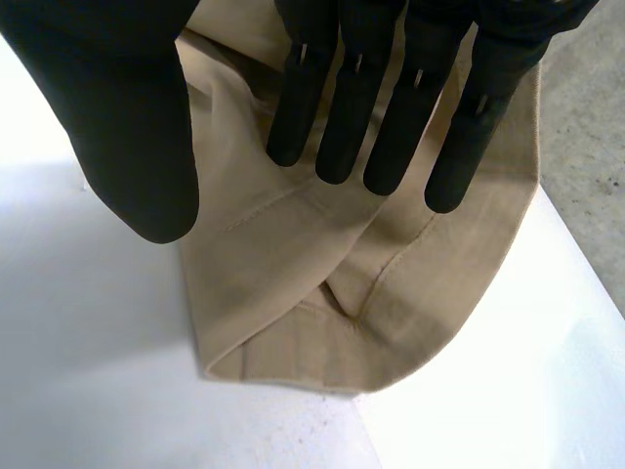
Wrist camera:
Q1. Please report the distance between the lens and the spot at pixel (595, 69). Answer in mm. No need to be exact. Just the number.
A1. 515

Q2. Tell me the distance from the camera to the spot at pixel (584, 171). Answer in mm. No need to be exact. Just the number.
A2. 540

Q3. Distance of the spot at pixel (584, 171) relative to the spot at pixel (595, 69)? Answer in mm. No need to be exact. Just the number.
A3. 136

Q4. How distant is the spot at pixel (566, 53) from the spot at pixel (579, 82)? Answer in mm. No need to be exact. Just the number.
A4. 46

